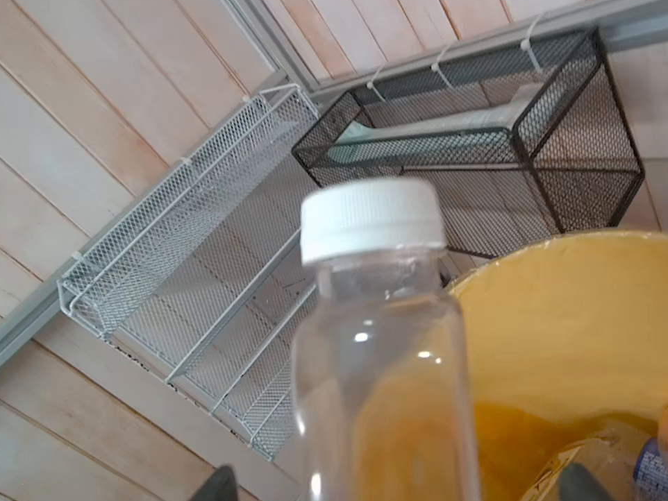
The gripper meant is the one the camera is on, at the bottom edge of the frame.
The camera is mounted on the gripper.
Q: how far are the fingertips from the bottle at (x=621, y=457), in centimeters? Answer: 32.5
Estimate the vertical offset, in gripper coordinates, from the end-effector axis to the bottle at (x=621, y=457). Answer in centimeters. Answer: down 21.4
